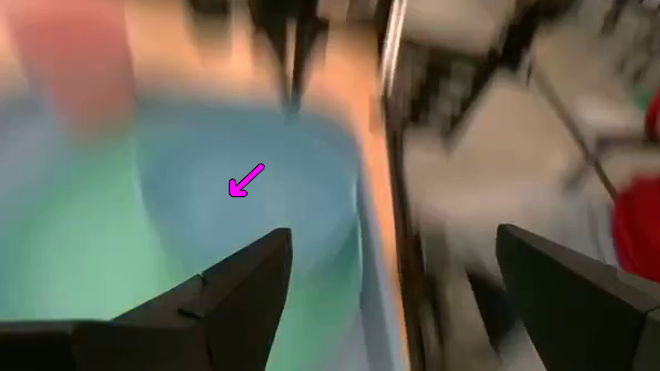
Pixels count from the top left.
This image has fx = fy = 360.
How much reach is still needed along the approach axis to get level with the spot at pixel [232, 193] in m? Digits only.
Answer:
0.174
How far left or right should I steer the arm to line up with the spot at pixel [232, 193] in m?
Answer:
0.114 to the left
